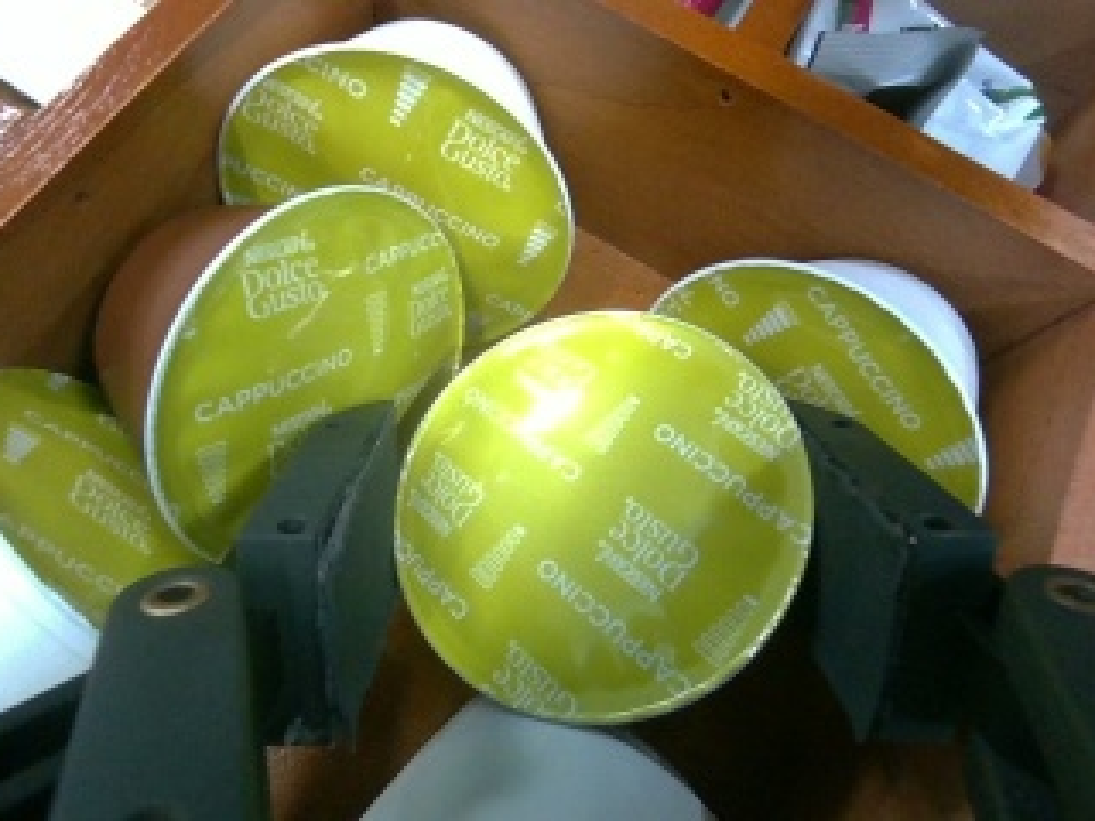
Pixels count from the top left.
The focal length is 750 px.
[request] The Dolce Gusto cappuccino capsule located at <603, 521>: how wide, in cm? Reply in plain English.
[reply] I'd put it at 4.4 centimetres.
